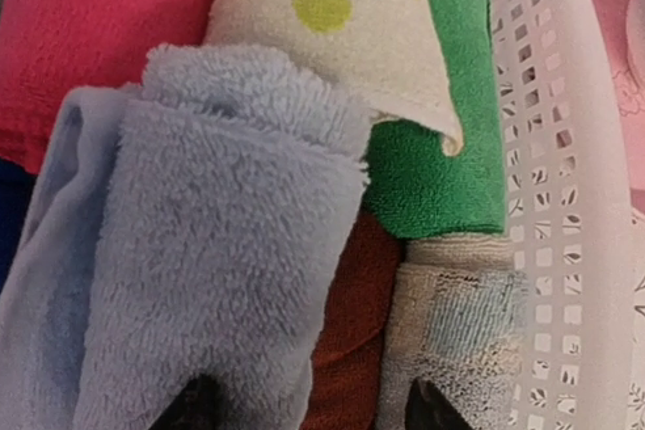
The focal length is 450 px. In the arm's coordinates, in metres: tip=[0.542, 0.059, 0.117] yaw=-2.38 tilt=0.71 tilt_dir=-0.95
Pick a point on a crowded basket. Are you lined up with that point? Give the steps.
Crowded basket: pixel (563, 194)
Where the gripper would land if lowered straight down: (311, 401)
Offset right in the picture ≈ 0.093 m
Offset up in the picture ≈ 0.055 m
Picture right, in the arm's axes = (cos(yaw), sin(yaw)) = (cos(-2.38), sin(-2.38)) = (-0.724, -0.690)
Picture up, in the arm's axes = (-sin(yaw), cos(yaw)) = (0.690, -0.724)
Move = offset right × picture right + offset up × picture up = 0.093 × (-0.724, -0.690) + 0.055 × (0.690, -0.724) = (-0.029, -0.104) m
Target = tip + move = (0.542, 0.059) + (-0.029, -0.104) = (0.513, -0.045) m
Length of the move = √((-0.029)² + (-0.104)²) = 0.108 m
Lined up (within 0.02 m)? 0.108 ≥ 0.02, so no
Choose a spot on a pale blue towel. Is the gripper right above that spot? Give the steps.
Pale blue towel: pixel (209, 300)
Where the gripper would land if lowered straight down: (311, 401)
Offset right in the picture ≈ -0.021 m
Offset up in the picture ≈ 0.024 m
Picture right, in the arm's axes = (cos(yaw), sin(yaw)) = (cos(-2.38), sin(-2.38)) = (-0.724, -0.690)
Picture up, in the arm's axes = (-sin(yaw), cos(yaw)) = (0.690, -0.724)
Move = offset right × picture right + offset up × picture up = -0.021 × (-0.724, -0.690) + 0.024 × (0.690, -0.724) = (0.032, -0.003) m
Target = tip + move = (0.542, 0.059) + (0.032, -0.003) = (0.574, 0.056) m
Length of the move = √(0.032² + (-0.003)²) = 0.032 m
Lined up (within 0.02 m)? 0.032 ≥ 0.02, so no
